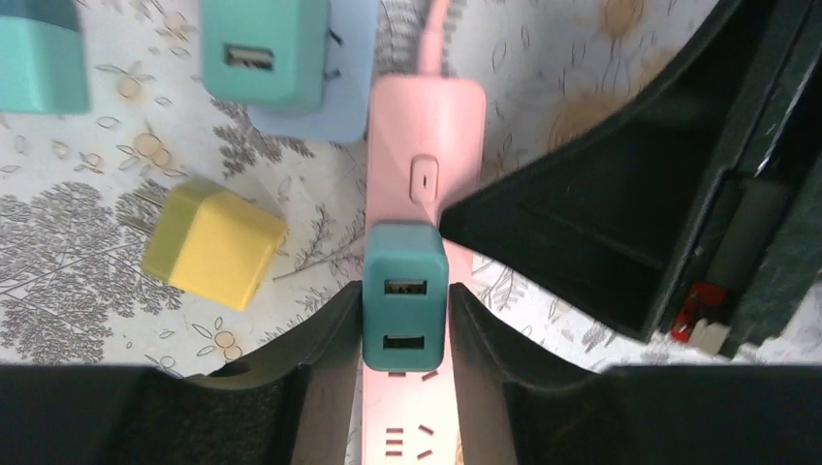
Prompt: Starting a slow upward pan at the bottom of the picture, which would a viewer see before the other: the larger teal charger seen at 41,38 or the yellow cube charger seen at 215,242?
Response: The yellow cube charger.

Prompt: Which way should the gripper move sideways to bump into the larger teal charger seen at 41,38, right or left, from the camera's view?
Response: Left.

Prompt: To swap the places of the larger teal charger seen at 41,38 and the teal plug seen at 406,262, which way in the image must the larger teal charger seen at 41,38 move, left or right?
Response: Right.

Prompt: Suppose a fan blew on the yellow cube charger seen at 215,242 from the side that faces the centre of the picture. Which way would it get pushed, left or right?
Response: Left.

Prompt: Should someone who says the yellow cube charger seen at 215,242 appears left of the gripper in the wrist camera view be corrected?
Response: No.

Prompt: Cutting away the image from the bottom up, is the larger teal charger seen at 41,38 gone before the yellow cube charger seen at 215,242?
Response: No.

